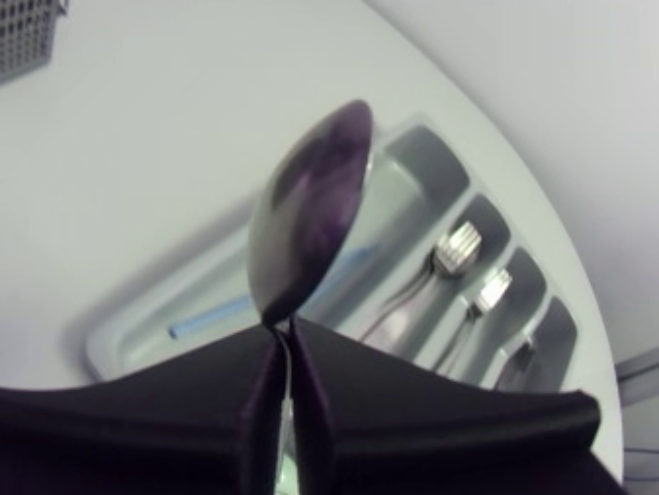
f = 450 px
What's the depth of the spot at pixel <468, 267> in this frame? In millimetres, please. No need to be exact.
409 mm
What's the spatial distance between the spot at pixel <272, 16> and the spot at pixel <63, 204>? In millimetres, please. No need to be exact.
334 mm
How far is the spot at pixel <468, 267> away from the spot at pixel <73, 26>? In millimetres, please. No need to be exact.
423 mm
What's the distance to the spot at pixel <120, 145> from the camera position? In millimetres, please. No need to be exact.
289 mm
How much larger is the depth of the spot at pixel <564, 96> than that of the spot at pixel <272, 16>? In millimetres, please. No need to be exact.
116 mm
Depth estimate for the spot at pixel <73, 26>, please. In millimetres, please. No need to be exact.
304 mm
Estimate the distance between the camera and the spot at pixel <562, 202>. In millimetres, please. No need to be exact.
678 mm
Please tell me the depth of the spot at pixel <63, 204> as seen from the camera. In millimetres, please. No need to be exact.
248 mm
